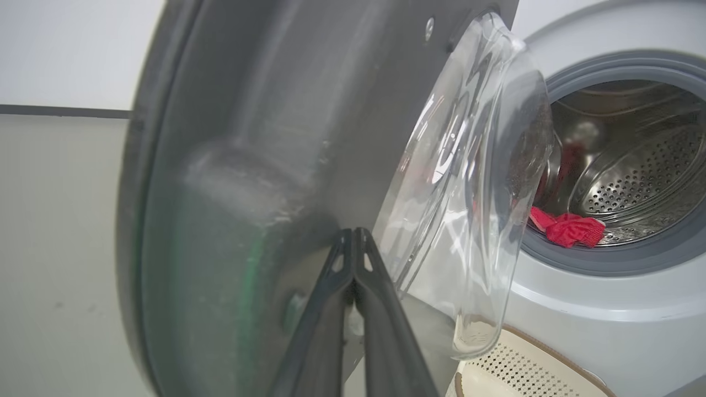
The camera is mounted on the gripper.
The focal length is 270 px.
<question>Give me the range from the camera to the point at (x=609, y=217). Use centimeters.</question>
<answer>67.9</answer>
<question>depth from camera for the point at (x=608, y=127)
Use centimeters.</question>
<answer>61.3</answer>
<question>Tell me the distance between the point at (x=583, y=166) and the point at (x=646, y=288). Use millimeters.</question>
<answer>378</answer>
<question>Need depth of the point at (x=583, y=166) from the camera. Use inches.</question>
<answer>26.6</answer>
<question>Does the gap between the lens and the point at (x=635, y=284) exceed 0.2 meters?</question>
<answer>yes</answer>
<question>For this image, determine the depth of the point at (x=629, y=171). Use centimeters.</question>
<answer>62.4</answer>
